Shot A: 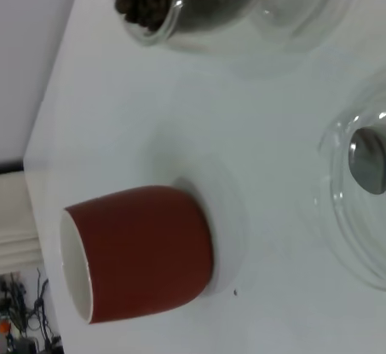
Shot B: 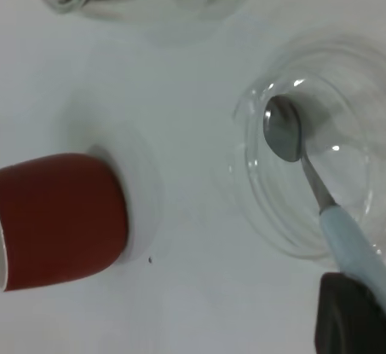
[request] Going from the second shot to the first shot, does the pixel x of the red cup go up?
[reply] yes
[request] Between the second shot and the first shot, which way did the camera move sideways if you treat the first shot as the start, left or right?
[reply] right
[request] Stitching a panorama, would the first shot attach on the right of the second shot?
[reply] no
